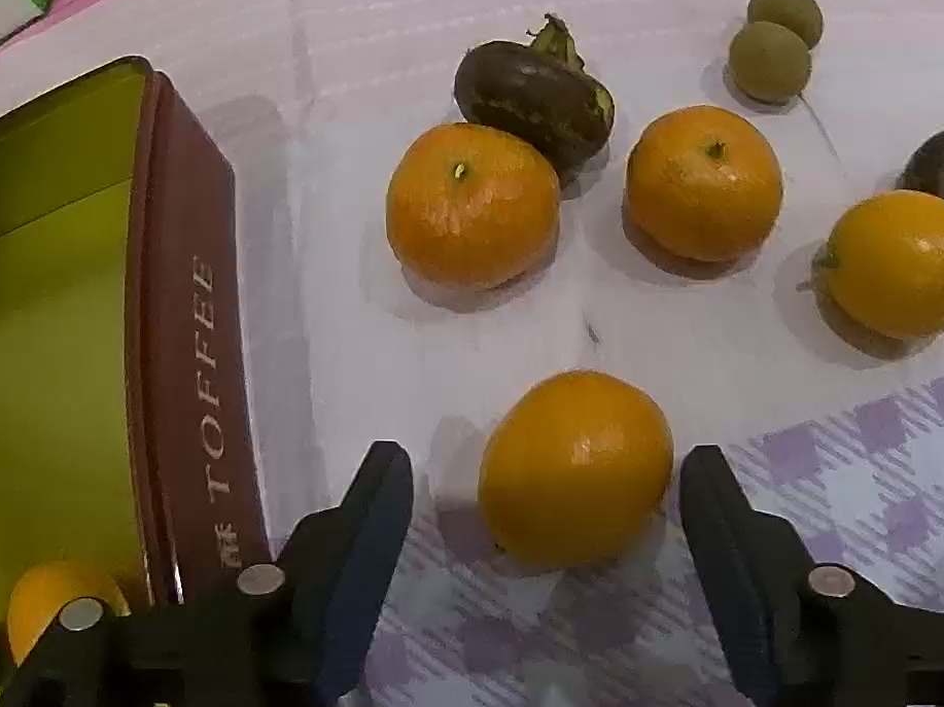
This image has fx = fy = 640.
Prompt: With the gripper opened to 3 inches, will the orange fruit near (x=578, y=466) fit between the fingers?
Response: yes

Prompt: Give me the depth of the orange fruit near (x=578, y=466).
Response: 4.4 inches

